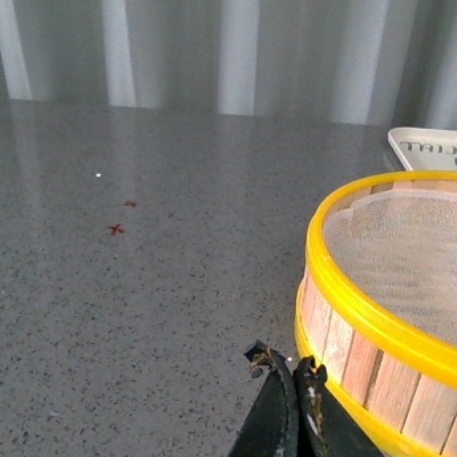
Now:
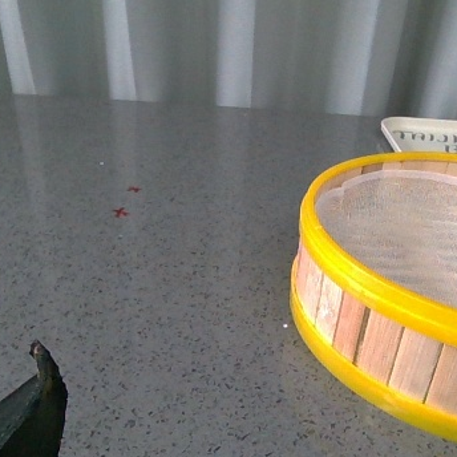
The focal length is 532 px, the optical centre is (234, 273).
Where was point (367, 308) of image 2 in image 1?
[380, 351]
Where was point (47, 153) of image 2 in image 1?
[41, 163]
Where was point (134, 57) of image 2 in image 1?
[134, 63]
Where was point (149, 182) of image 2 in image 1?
[147, 196]
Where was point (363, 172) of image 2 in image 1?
[372, 191]
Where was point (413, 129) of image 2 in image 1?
[421, 140]
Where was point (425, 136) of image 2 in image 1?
[434, 147]
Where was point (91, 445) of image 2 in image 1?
out of view
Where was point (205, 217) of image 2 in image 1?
[205, 235]
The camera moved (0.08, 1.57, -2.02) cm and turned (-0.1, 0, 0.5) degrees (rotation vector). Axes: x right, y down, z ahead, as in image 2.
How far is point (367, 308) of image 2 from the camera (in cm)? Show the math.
Match in image 1: (380, 351)
Lens distortion: small
Without the rotation = (380, 351) rotated by (0.1, 0, -0.5) degrees = (381, 349)
Shift in y = 349 - 308 = 41 px
Pixels from centre = 349 - 273 = 76 px
Depth = (focal length × move down - pixels from centre × move ahead) / shift = (532 × 1.57 - 76 × (-2.02)) / 41 = (835.24 - (-153.52)) / 41 = 988.76 / 41 = 24.1 cm
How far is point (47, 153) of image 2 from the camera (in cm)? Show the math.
Match in image 1: (41, 163)
Lens distortion: small
Without the rotation = (41, 163) rotated by (0.1, 0, -0.5) degrees = (40, 164)
Shift in y = 164 - 153 = 11 px
Pixels from centre = 164 - 273 = -109 px
Depth = (focal length × move down - pixels from centre × move ahead) / shift = (532 × 1.57 - (-109) × (-2.02)) / 11 = (835.24 - 220.18) / 11 = 615.06 / 11 = 55.9 cm
